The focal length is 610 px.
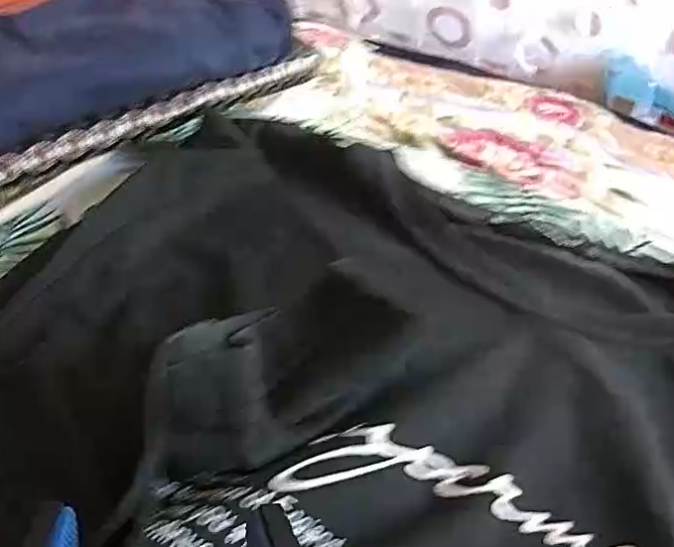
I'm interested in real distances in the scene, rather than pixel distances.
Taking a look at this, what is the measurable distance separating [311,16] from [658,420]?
81.57 inches

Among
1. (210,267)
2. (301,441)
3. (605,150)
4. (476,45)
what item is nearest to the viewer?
(301,441)

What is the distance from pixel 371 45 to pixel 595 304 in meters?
1.27

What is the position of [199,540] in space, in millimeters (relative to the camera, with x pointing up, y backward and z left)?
(-67, -142, 33)

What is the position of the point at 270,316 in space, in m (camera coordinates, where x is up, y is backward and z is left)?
(-0.014, -0.208, 0.023)

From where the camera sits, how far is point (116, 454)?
16.0cm

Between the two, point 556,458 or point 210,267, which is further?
point 210,267

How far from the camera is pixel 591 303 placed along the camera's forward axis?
240mm

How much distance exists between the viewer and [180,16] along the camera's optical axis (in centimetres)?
31.5

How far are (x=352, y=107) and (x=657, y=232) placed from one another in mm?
558

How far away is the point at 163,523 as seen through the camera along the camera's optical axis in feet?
0.47

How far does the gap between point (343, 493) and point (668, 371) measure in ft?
0.46

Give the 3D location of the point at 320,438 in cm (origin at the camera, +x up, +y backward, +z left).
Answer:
(-4.7, -17.5, 0.4)

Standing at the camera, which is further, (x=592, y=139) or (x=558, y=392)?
(x=592, y=139)

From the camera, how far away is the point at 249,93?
0.38m

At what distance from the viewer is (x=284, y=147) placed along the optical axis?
0.29 metres

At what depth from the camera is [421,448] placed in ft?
0.57

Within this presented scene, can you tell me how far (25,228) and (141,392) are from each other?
0.13m

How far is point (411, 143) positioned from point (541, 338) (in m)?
0.80

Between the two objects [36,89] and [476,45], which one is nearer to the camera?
[36,89]

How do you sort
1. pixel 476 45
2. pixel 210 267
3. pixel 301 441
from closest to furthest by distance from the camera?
pixel 301 441 < pixel 210 267 < pixel 476 45

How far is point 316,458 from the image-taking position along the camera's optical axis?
167 millimetres

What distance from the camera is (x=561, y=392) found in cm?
19.6
